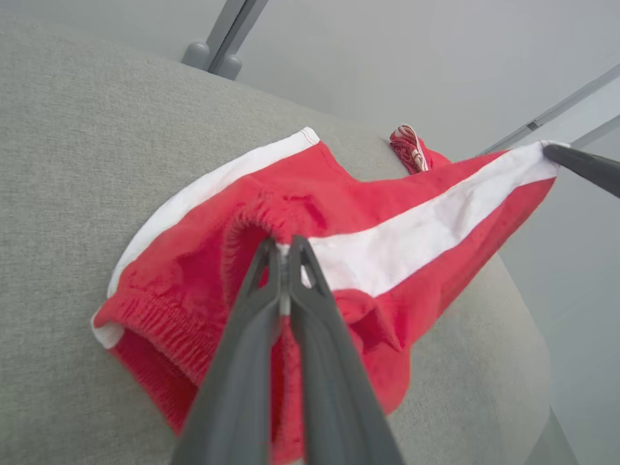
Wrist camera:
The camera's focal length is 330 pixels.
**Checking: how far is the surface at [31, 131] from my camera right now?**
It's roughly 188 millimeters from the lens.

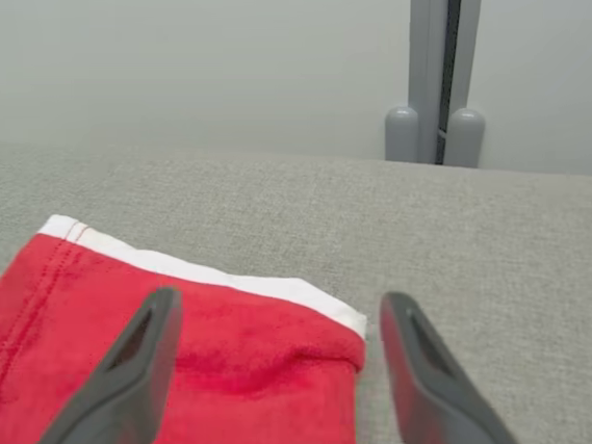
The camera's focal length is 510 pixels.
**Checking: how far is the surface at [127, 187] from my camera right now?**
It's roughly 364 millimeters from the lens.

